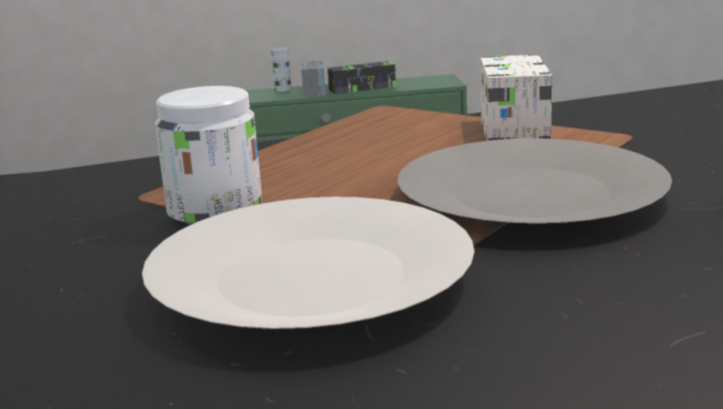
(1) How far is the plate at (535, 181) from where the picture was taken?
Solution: 821 millimeters
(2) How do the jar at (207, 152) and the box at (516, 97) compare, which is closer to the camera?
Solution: The jar
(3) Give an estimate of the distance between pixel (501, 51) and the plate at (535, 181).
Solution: 3221 millimeters
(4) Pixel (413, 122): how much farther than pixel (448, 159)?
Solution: 196 millimeters
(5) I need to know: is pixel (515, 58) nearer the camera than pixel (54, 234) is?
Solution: No
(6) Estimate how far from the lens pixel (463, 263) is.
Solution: 612 millimeters
